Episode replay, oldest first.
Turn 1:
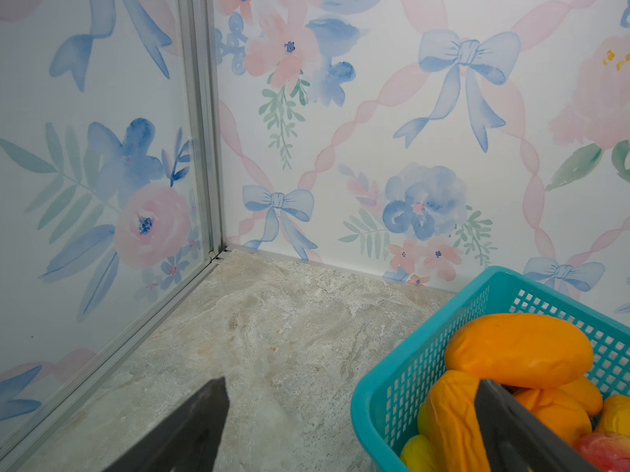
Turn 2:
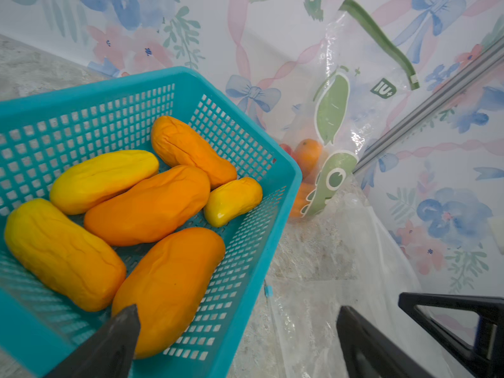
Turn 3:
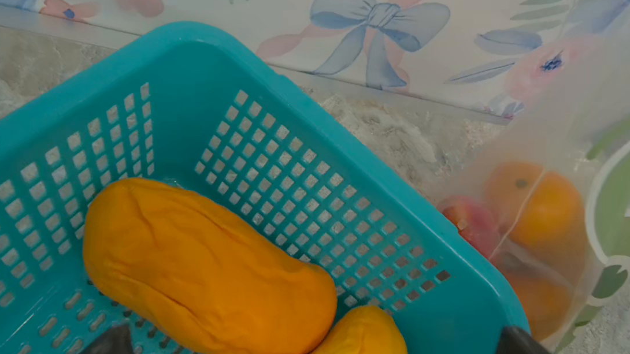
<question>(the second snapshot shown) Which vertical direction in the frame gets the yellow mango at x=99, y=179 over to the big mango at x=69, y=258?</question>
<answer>Down</answer>
